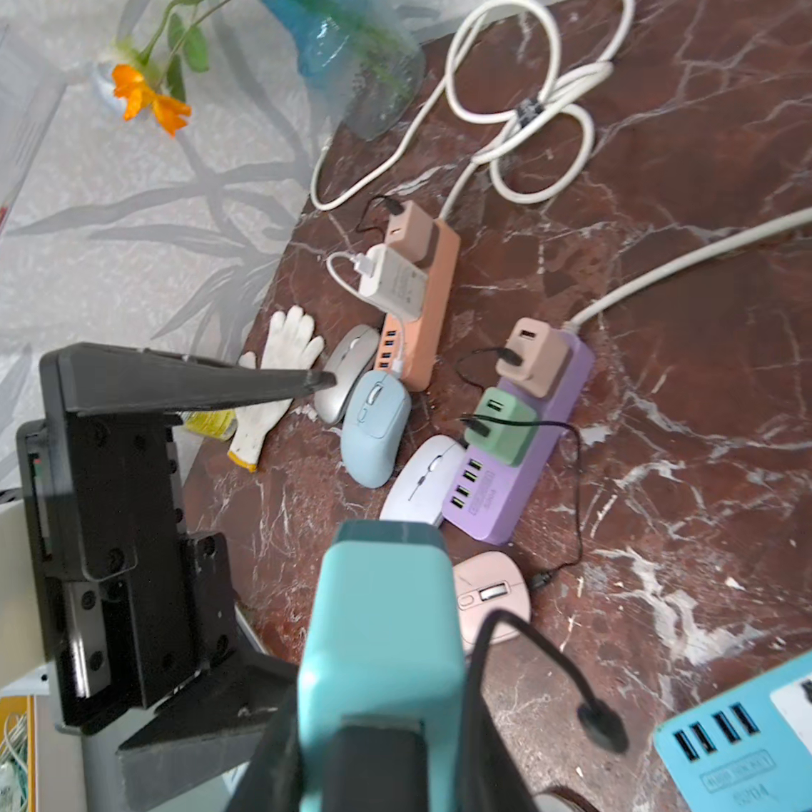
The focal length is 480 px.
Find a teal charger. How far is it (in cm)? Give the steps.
Pixel: (384, 673)
Opposite edges: (297, 688), (463, 688)
Span in the image = 463 - 297 = 166 px
Real span ≈ 2.4 cm
Depth = focal length * real span / span in the image = 480 * 2.4 / 166 = 6.9 cm
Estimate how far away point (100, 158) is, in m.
0.61
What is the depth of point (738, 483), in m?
0.29
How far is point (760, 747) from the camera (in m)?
0.23
